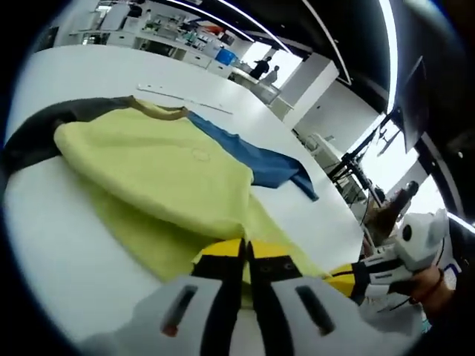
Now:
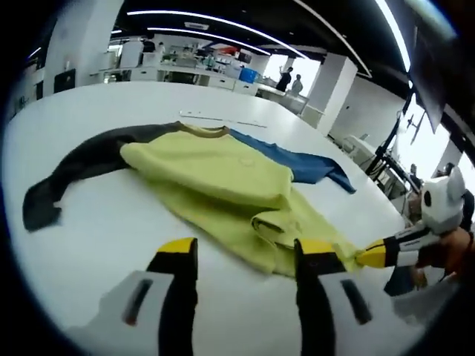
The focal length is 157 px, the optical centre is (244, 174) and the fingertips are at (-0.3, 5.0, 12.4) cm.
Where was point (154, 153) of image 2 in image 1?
[91, 138]
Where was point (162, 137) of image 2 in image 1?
[108, 115]
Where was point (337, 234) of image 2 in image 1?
[297, 251]
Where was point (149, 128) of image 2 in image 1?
[96, 102]
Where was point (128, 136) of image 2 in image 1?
[70, 113]
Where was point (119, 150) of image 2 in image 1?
[53, 133]
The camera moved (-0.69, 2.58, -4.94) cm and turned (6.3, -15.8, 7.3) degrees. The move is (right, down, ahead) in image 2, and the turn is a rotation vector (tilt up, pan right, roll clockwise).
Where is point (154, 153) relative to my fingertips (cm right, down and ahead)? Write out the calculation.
In image 1: (91, 138)
Lens distortion: too large to triangulate
Estimated depth ≈ 22.4 cm
Right of the camera ≈ -14.6 cm
Down from the camera ≈ -3.4 cm
Offset = (right, down, depth) - fingertips = (-14.6, -3.4, 22.4) - (-0.3, 5.0, 12.4) = (-14.3, -8.4, 10.0) cm
If I closed now, would that point be between the fingertips? no
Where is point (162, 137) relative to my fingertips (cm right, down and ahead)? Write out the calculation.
In image 1: (108, 115)
Lens distortion: too large to triangulate
Estimated depth ≈ 26.9 cm
Right of the camera ≈ -15.8 cm
Down from the camera ≈ -7.2 cm
Offset = (right, down, depth) - fingertips = (-15.8, -7.2, 26.9) - (-0.3, 5.0, 12.4) = (-15.5, -12.2, 14.5) cm
If I closed now, would that point be between the fingertips? no
